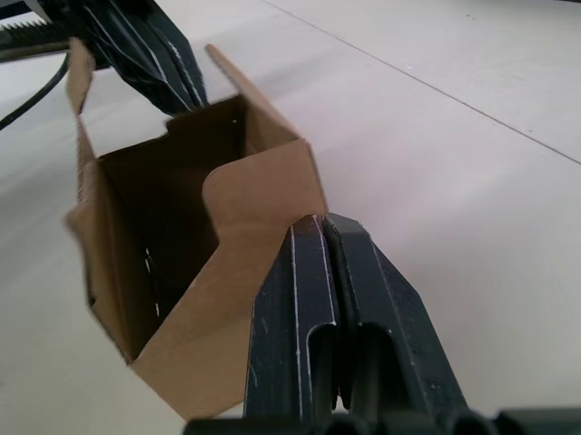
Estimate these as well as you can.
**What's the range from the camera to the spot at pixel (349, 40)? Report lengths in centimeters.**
34.8 centimeters

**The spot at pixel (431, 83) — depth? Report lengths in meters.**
0.282 meters

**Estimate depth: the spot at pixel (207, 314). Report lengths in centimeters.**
9.3 centimeters

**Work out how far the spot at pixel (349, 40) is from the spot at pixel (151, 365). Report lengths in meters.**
0.345 meters

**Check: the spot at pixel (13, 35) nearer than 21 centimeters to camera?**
yep

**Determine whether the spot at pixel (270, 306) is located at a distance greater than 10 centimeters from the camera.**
nope

